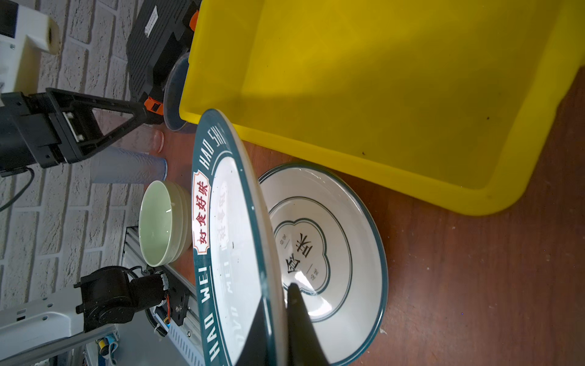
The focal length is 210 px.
### Distance of the lettered plate located at (234,253) from the lens (centimeters)? Reply in plain English.
I'd estimate 16.4cm.

### Give the depth of the point at (142,320) relative to the camera. (Unit: centimeters) Reply in plain English.
Around 54.5cm.

### Depth to the point at (48,203), please. (Unit: centimeters) Reply in plain English.
Its depth is about 53.8cm.

### Which is further into the scene, the point at (490,130) or the point at (175,231)? Reply in plain English.
The point at (175,231) is the more distant one.

### I'd like the distance from the camera to the point at (275,70). (Unit: centimeters) Reply in plain English.
I'd estimate 31.8cm.

### At what distance from the camera does the point at (404,121) appear (centimeters)? Reply in plain English.
The depth is 20.8cm.

### How far into the scene is the point at (153,313), counting from the camera (centimeters)? Reply in plain English.
It's 51.0cm away.

